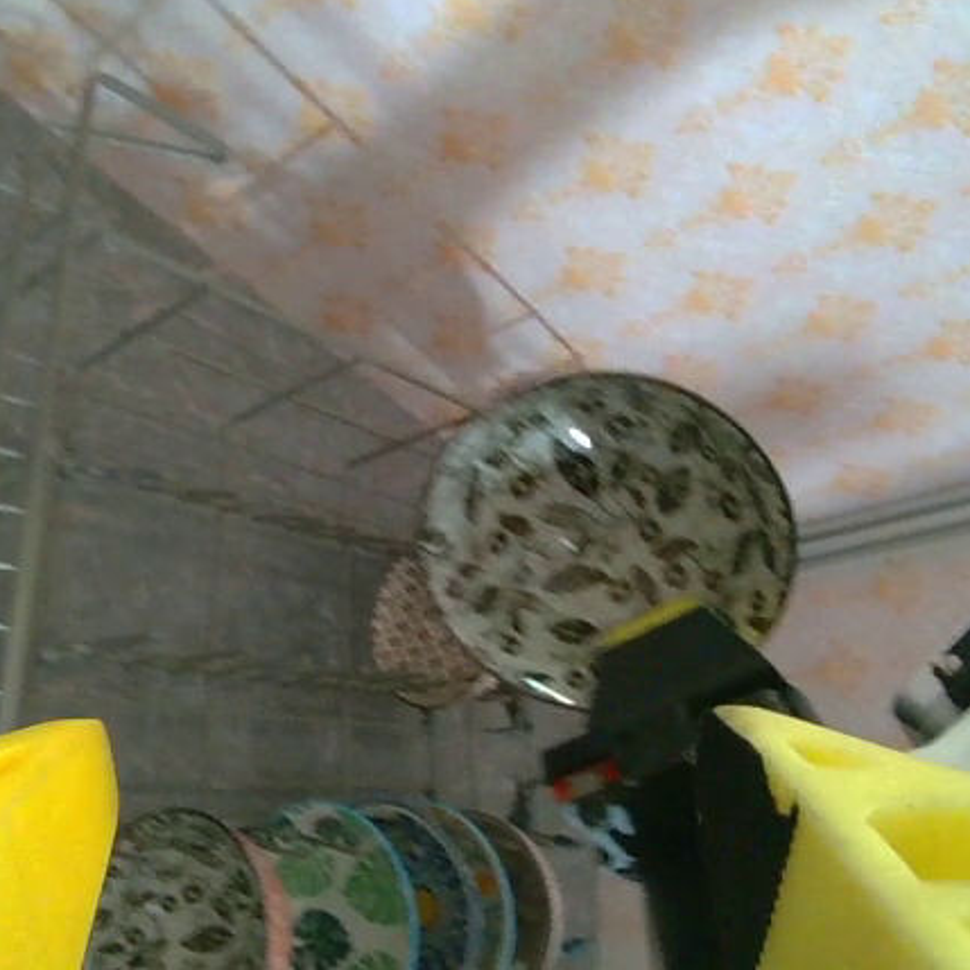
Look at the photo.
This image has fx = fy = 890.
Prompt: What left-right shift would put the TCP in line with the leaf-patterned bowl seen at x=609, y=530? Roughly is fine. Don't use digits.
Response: Right seventy-two millimetres.

